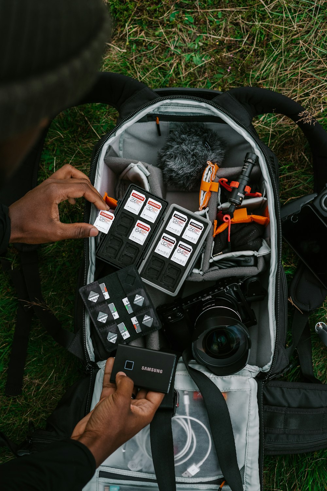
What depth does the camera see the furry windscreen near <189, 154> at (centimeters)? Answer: ~74.9 centimeters
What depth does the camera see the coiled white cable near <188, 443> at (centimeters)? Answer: ~67.2 centimeters
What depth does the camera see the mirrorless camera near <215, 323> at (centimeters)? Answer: ~66.4 centimeters
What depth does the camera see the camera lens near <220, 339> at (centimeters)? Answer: ~70.9 centimeters
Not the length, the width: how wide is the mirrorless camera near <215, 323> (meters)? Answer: ~0.128 meters
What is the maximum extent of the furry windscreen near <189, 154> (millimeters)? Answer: ~112 millimeters
